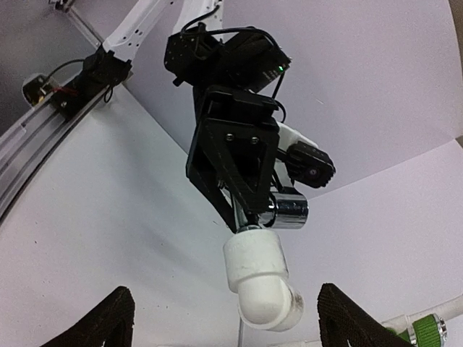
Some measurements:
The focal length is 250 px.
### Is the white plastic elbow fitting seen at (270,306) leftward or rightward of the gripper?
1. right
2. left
1

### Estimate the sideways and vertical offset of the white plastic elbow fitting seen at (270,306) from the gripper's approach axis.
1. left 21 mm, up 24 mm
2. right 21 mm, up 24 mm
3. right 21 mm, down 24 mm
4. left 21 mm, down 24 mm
3

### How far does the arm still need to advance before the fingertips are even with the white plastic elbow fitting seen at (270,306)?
10 mm

